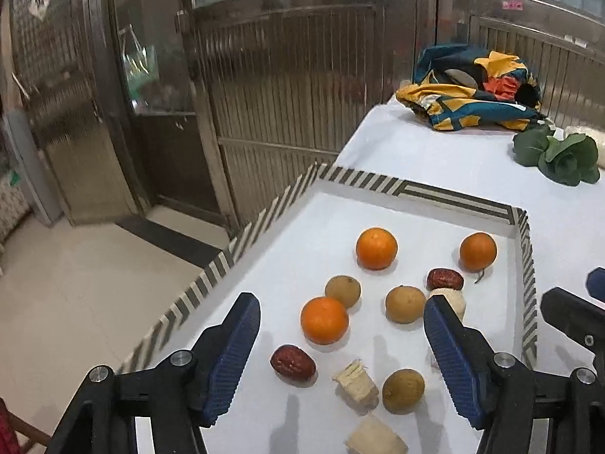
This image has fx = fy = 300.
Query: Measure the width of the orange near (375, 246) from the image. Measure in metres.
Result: 0.033
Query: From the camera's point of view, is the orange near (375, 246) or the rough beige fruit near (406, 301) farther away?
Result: orange
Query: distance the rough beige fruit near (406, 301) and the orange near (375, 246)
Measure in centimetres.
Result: 5.5
